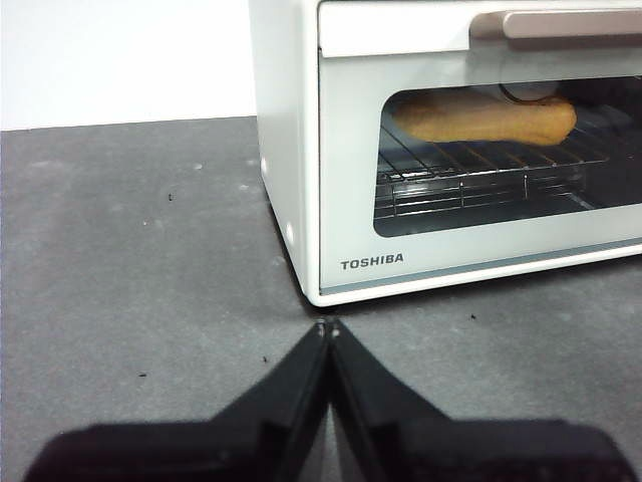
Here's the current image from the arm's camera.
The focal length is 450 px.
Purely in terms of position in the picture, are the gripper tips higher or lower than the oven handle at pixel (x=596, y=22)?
Lower.
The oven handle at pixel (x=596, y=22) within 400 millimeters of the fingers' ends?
Yes.
